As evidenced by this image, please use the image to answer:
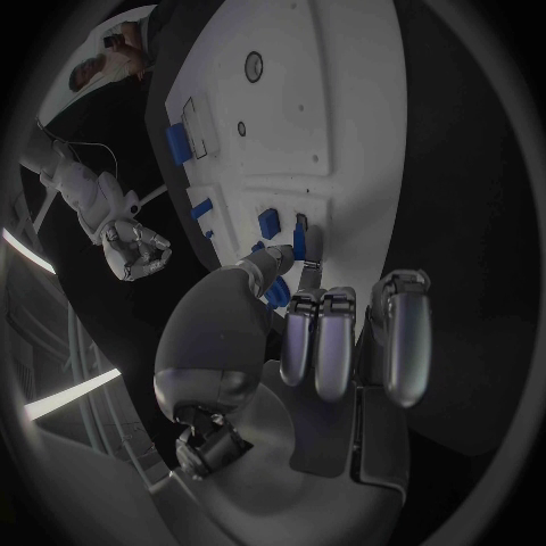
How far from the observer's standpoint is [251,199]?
17.4 centimetres

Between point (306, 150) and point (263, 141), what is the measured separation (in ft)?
0.148

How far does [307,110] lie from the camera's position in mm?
81

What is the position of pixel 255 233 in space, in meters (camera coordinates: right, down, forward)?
(-0.028, -0.044, 0.209)

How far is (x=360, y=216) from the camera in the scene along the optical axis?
0.350 feet

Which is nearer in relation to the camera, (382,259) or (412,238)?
(412,238)

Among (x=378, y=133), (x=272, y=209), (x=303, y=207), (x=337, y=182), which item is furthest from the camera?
(x=272, y=209)

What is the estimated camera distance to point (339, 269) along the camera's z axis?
0.485 ft

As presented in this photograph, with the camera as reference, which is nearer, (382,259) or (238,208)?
(382,259)

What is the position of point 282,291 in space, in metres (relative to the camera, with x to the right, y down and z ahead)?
(0.011, 0.022, 0.233)

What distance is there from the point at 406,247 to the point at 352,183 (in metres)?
0.059

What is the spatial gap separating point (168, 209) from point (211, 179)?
4.030ft

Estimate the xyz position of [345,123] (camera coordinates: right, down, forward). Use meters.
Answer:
(0.047, -0.081, 0.078)

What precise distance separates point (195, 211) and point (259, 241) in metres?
0.119

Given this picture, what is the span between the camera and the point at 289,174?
5.14 inches

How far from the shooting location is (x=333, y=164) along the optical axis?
0.099m

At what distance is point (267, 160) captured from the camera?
129mm

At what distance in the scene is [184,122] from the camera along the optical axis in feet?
0.550

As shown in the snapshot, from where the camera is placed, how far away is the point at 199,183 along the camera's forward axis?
0.265 meters

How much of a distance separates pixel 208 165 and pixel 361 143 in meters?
0.225

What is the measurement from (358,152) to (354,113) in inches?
0.87

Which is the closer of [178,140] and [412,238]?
[412,238]

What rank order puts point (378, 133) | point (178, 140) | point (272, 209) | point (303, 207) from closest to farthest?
point (378, 133)
point (303, 207)
point (272, 209)
point (178, 140)
